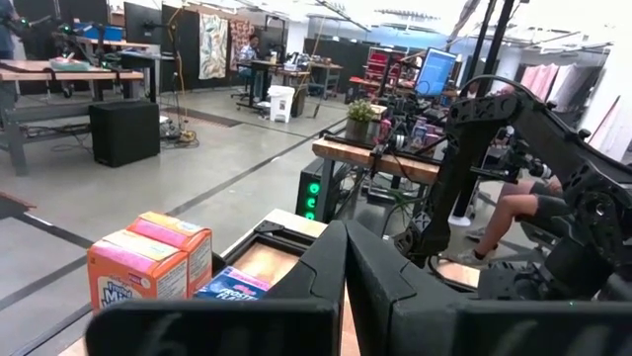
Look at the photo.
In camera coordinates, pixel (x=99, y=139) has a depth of 3.11m.
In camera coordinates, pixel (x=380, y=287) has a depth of 0.07m.
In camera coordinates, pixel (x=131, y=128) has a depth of 3.21m.
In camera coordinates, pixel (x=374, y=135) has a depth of 2.06m.
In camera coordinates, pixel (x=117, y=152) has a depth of 3.14m.
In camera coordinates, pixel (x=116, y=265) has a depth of 0.27m.
